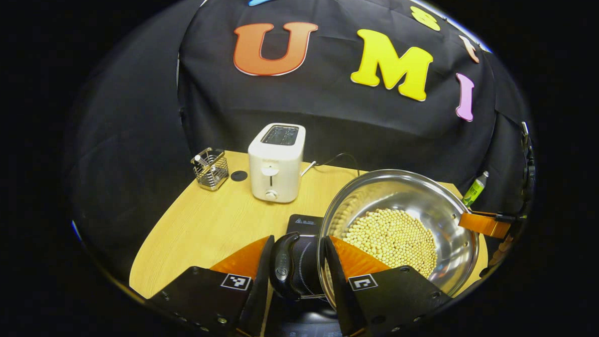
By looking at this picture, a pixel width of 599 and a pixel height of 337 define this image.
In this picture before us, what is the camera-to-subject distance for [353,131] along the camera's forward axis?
21.89 inches

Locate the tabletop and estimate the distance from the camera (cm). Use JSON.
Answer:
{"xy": [206, 227], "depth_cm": 28.7}

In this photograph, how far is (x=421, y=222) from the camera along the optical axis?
20.9 centimetres

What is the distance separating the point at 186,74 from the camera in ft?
1.353

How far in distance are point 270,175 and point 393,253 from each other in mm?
275

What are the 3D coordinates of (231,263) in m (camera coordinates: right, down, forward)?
(-0.048, 0.074, 0.085)

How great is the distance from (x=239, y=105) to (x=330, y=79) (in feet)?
1.117

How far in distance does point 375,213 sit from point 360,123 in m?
0.423

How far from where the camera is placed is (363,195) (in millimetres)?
221

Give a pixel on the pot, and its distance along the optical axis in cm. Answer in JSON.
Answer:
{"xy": [427, 197], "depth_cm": 21.7}

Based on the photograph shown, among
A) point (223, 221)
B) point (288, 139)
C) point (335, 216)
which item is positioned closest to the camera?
point (335, 216)

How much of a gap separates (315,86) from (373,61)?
255 mm

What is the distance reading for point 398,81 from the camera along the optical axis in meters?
0.435

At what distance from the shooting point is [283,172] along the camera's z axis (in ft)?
1.088

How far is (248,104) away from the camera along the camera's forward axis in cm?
51.8

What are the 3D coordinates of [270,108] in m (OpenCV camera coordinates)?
(-0.104, -0.242, 0.526)

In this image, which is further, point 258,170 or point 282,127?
point 282,127

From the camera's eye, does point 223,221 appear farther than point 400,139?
No

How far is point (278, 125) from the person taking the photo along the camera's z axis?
460 millimetres
